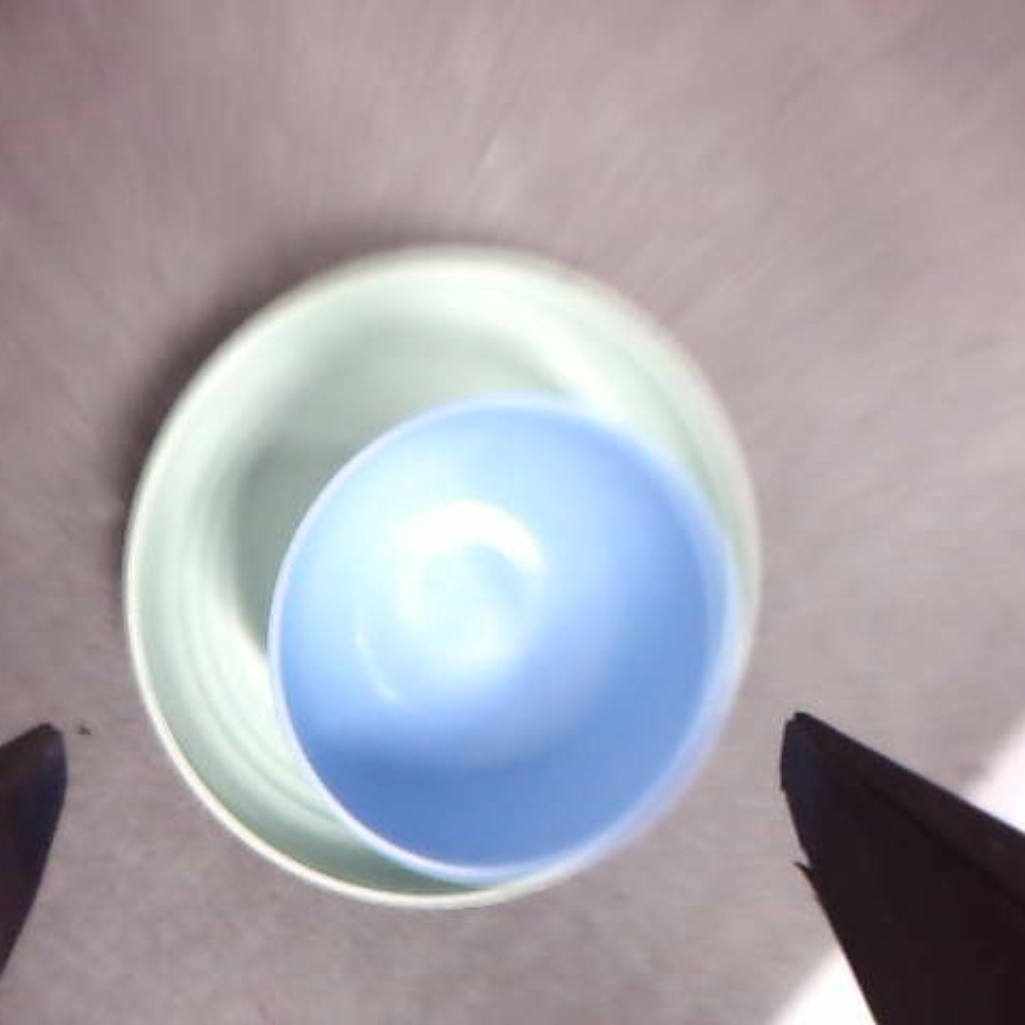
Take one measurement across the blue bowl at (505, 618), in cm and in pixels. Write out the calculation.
Physical size: about 13.5 cm
Opposite edges: (388, 855), (614, 429)
Size in pixels = sqrt((614 - 388)^2 + (855 - 429)^2) = 482 px
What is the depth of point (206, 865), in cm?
31.3
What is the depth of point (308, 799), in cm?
30.8
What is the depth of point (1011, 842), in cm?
8.8
